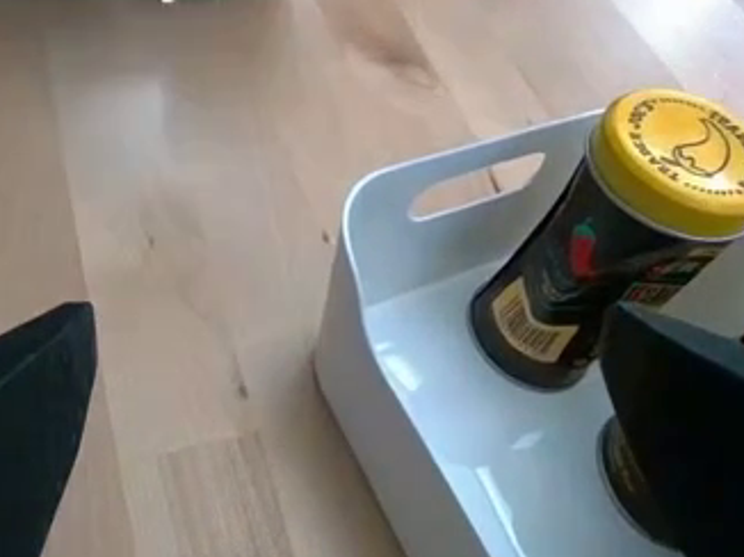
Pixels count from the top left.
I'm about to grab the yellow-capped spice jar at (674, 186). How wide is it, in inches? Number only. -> 2
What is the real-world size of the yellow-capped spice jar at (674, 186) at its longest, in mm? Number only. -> 112
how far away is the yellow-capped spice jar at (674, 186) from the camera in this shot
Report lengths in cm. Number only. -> 19
